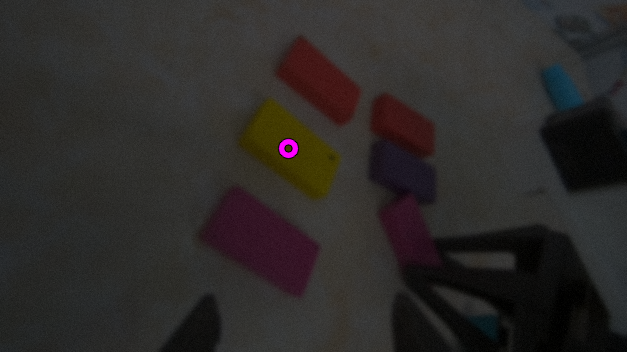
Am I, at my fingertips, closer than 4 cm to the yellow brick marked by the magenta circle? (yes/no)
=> No.
